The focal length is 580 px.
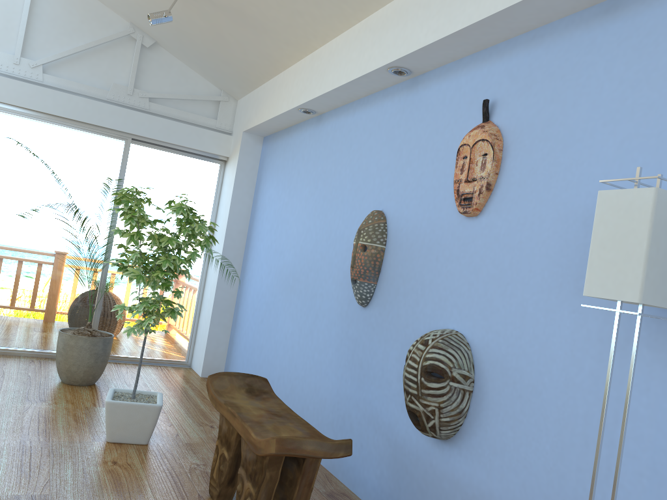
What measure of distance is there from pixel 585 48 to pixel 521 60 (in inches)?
12.7

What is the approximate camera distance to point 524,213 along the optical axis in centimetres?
222

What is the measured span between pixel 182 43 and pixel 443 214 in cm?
327

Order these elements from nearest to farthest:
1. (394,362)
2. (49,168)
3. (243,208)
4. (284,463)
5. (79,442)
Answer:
(284,463) → (394,362) → (79,442) → (49,168) → (243,208)

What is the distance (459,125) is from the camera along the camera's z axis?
2671 mm

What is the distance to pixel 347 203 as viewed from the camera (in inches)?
140

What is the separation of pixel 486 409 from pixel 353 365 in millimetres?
1062

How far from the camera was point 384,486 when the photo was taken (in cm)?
273

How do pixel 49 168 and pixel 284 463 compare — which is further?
pixel 49 168

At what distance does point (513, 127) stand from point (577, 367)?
995 millimetres

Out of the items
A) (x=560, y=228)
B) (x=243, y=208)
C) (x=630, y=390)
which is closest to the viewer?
(x=630, y=390)

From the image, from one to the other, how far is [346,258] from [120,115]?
2.72 metres

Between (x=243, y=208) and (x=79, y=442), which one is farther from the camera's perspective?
(x=243, y=208)

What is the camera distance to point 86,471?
106 inches

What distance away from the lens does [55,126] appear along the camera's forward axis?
4810 millimetres

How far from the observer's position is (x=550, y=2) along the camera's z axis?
2.11 m

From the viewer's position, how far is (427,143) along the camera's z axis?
2.88 m

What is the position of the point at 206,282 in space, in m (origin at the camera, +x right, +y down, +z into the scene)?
(-1.18, 0.30, 5.40)

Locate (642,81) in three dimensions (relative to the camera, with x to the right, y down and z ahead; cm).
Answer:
(99, -54, 185)

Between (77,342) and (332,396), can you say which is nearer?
(332,396)

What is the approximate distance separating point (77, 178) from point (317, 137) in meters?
2.21

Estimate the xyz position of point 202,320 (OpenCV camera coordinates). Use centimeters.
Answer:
(-120, 65, 530)

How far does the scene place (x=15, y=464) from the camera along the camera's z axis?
263 cm
